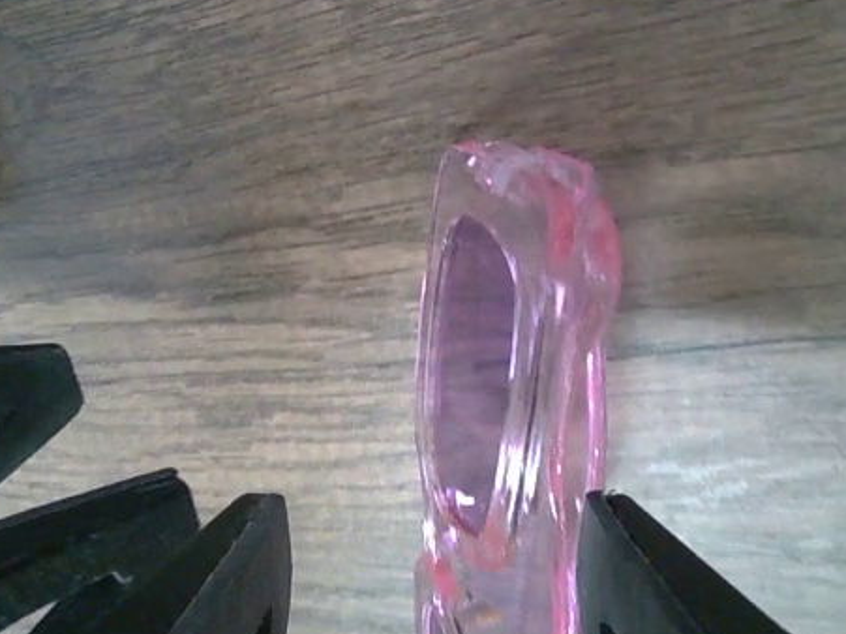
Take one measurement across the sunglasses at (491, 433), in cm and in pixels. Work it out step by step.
True size ~ 3.6 cm
Opposite edges: (416, 427), (603, 444)
Size in pixels = sqrt((603 - 416)**2 + (444 - 427)**2) = 188 px
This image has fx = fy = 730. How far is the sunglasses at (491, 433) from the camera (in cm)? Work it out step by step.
Distance = focal length * true size / size in pixels = 730 * 3.6 / 188 = 14.0 cm
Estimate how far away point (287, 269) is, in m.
0.15
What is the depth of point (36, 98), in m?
0.16
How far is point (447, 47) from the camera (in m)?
0.12
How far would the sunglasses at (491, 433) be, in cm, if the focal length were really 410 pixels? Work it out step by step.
Distance = focal length * true size / size in pixels = 410 * 3.6 / 188 = 7.9 cm
